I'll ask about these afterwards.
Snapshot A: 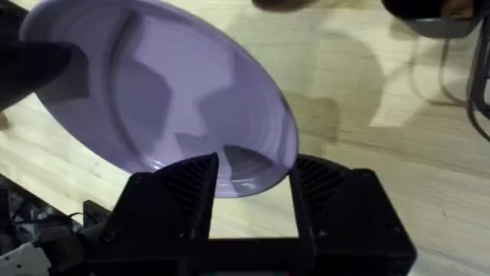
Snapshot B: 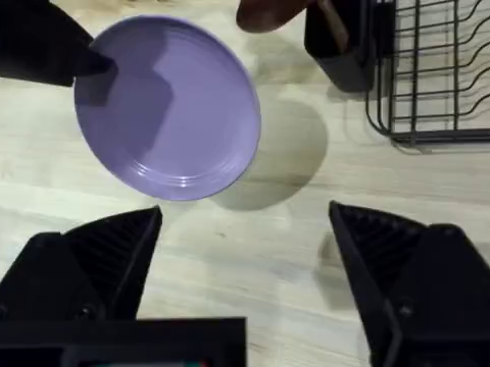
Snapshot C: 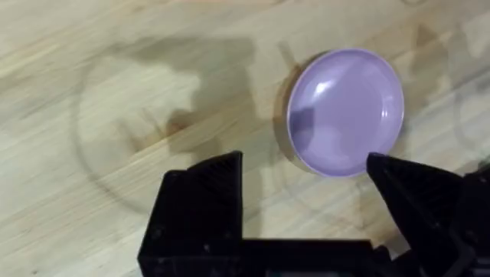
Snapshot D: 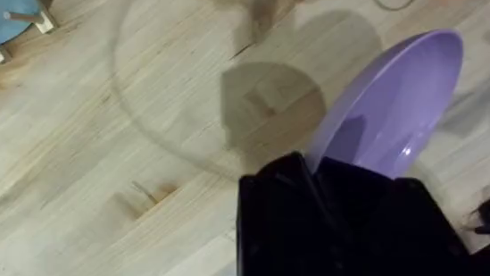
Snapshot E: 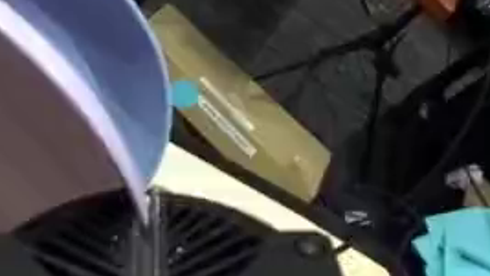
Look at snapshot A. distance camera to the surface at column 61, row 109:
19 cm.
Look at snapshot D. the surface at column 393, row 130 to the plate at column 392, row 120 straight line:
1 cm.
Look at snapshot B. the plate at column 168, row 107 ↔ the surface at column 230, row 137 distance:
6 cm.
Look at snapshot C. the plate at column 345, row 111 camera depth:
40 cm.
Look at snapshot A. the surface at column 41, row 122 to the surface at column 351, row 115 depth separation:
32 cm.
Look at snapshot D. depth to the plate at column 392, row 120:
23 cm.
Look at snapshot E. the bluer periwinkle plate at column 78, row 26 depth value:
28 cm.
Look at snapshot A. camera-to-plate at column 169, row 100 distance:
19 cm.
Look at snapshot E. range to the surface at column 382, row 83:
246 cm.
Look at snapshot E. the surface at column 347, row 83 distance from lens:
242 cm.
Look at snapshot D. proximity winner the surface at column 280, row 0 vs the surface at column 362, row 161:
The surface at column 362, row 161.
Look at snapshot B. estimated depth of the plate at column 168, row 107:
35 cm.
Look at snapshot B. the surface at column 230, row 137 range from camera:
35 cm.
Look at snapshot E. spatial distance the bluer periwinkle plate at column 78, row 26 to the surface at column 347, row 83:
218 cm.
